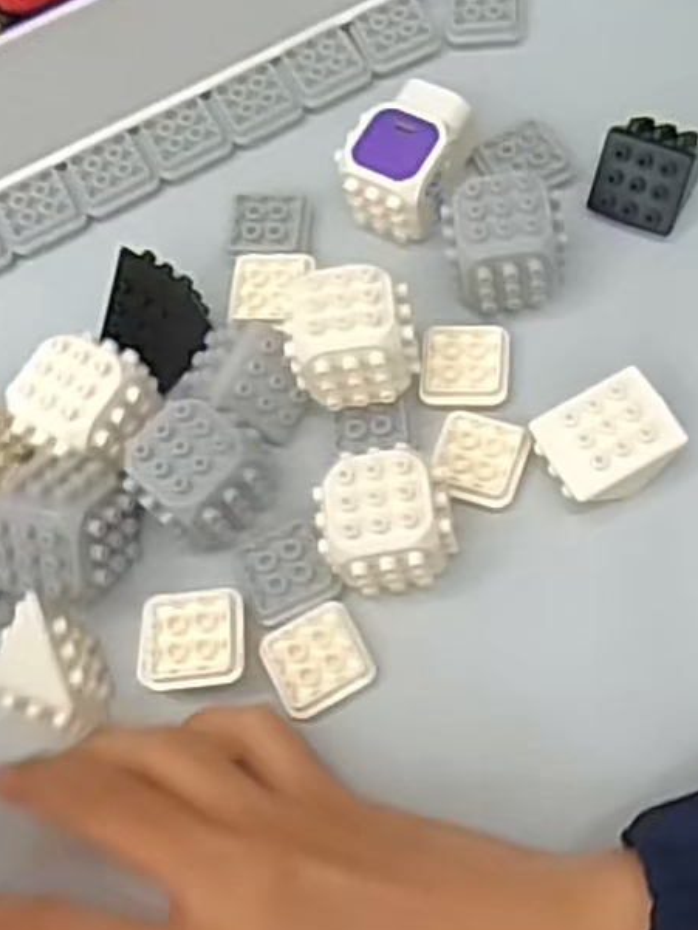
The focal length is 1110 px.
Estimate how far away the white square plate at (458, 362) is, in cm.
34.8
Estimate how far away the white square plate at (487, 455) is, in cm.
33.7
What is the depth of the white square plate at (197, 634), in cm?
31.3
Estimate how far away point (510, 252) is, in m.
0.33
